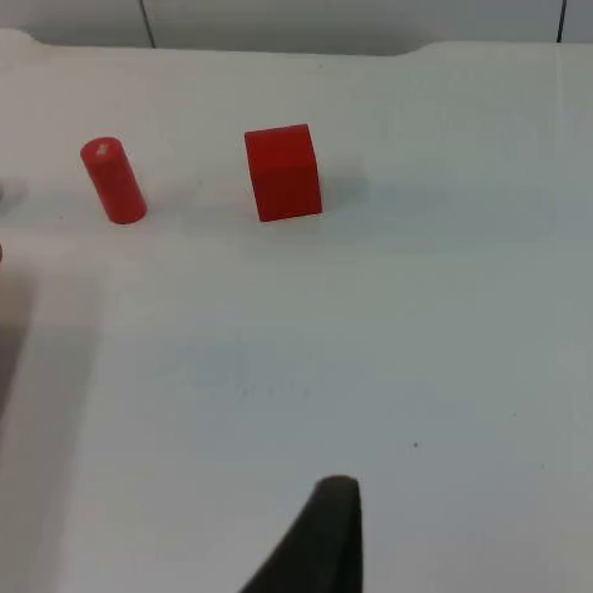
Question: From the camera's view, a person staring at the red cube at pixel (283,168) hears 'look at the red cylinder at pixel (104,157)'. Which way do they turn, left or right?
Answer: left

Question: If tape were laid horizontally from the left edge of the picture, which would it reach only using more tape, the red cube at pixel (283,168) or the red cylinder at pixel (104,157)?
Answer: the red cube

